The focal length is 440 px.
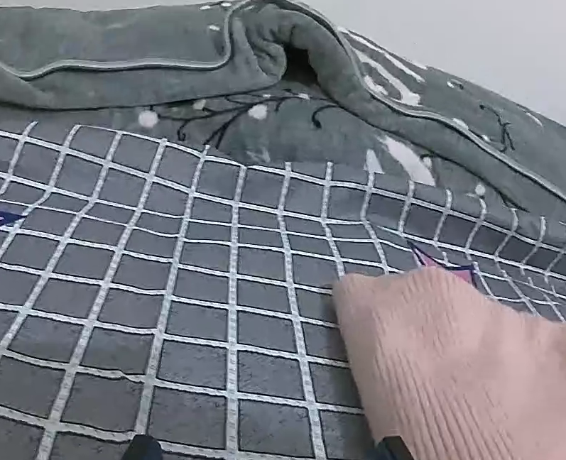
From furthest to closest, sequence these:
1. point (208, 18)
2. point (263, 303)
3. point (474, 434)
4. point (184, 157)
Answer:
point (208, 18) → point (184, 157) → point (263, 303) → point (474, 434)

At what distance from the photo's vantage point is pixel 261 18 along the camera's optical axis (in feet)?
1.43

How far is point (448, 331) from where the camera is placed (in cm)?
21.4

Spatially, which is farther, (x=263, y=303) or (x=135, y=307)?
(x=263, y=303)

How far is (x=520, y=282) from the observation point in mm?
436

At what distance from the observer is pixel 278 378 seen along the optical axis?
8.96 inches

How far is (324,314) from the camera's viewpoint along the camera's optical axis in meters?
0.29

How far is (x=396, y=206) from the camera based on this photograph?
1.435 feet

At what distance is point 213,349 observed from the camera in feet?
0.77

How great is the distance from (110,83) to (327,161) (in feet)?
0.77

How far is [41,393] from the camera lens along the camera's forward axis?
0.17 meters

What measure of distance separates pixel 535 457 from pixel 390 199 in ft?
1.07

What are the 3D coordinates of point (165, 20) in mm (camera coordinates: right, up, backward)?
(-136, 262, -477)

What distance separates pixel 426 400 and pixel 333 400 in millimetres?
63

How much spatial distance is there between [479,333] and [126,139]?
1.096ft

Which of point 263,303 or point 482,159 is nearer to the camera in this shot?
point 263,303

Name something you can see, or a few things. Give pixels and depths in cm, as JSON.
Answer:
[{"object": "grey checked bedspread", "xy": [104, 336], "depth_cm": 22.1}]

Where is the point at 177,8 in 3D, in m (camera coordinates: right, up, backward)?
(-0.130, 0.296, -0.508)
